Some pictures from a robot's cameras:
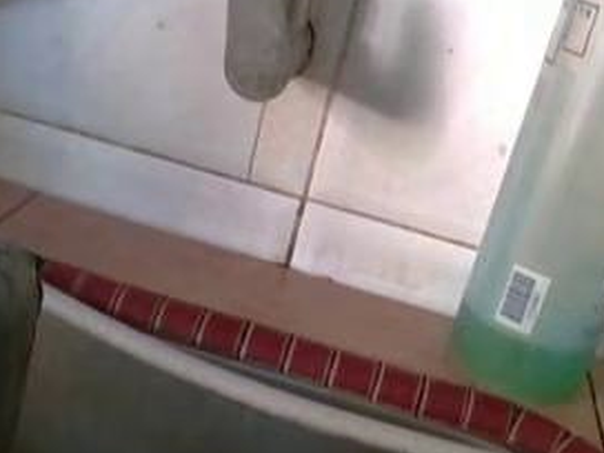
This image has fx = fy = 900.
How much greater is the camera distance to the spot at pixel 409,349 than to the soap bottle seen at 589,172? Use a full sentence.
The depth of the spot at pixel 409,349 minus the depth of the soap bottle seen at 589,172 comes out to 59 mm.
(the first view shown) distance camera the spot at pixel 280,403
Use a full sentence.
Seen from the camera, the spot at pixel 280,403 lies at a depth of 361 mm.
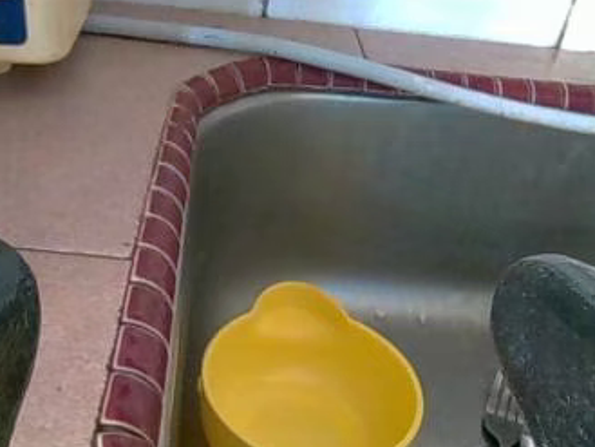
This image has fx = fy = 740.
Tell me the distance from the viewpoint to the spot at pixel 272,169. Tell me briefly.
The depth of the spot at pixel 272,169 is 409 mm.
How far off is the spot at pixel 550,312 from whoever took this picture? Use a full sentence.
From where the picture was taken, the spot at pixel 550,312 is about 92 mm away.
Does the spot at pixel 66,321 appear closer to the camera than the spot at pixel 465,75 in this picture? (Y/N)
Y
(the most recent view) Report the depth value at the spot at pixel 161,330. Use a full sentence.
The distance between the lens and the spot at pixel 161,330 is 223 mm.
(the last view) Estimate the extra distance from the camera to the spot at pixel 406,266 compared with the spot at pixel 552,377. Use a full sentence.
The camera's distance to the spot at pixel 406,266 is greater than its distance to the spot at pixel 552,377 by 377 mm.
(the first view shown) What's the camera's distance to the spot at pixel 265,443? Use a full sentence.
The spot at pixel 265,443 is at a depth of 378 mm.
